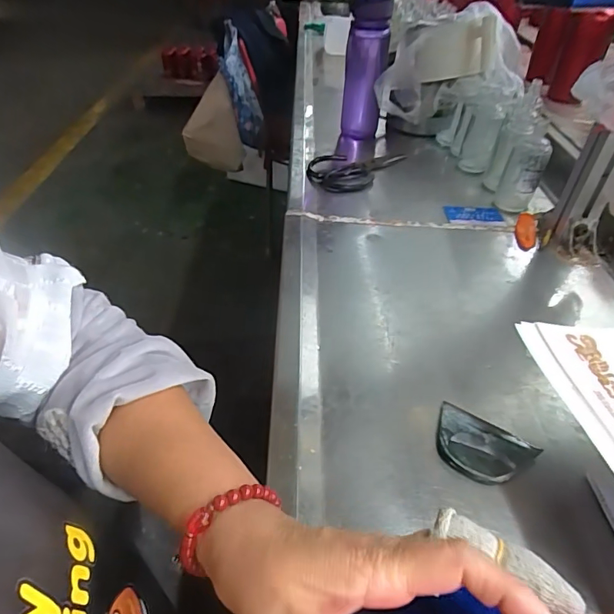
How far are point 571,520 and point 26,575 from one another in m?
0.359

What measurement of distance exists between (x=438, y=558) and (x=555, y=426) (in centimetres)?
28.0

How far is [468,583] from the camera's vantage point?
0.170 m

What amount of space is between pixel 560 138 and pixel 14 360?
93.4 centimetres

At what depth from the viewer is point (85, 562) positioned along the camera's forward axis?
0.204 metres

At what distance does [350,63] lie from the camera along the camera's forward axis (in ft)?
3.169

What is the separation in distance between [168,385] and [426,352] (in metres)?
0.564

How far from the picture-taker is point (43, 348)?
264 mm

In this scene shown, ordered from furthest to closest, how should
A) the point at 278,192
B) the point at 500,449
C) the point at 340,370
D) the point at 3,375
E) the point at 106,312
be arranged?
1. the point at 278,192
2. the point at 340,370
3. the point at 500,449
4. the point at 106,312
5. the point at 3,375

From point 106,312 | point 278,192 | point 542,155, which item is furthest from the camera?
point 278,192

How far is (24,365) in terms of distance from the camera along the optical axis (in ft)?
0.830

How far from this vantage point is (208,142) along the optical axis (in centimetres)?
145.0

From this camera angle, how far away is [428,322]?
2.460ft

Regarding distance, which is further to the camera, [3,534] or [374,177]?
[374,177]

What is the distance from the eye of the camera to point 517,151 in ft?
2.342

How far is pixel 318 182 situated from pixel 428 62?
0.295 m

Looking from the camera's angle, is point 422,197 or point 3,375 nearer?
point 3,375

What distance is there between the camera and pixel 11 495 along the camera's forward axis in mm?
185

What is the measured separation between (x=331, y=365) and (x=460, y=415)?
4.92 inches

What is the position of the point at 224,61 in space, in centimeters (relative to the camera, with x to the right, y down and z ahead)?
(-23.5, -67.9, 134.4)

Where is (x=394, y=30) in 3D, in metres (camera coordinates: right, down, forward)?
(0.254, -0.800, 1.423)

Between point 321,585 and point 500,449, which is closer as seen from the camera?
point 321,585

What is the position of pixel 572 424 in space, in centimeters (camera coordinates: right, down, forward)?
(23.8, 10.7, 40.1)
